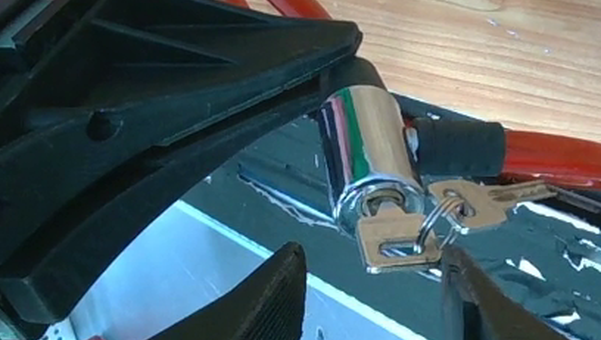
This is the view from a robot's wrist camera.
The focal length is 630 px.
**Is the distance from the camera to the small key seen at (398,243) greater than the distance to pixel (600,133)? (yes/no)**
no

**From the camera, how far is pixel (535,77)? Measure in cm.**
approximately 25.5 centimeters

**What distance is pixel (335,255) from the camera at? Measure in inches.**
approximately 15.8 inches

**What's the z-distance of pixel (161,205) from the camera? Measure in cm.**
approximately 19.9 centimeters

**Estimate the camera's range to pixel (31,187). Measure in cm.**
approximately 16.7 centimeters

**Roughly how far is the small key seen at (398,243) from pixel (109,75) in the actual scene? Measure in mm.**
approximately 109 millimeters

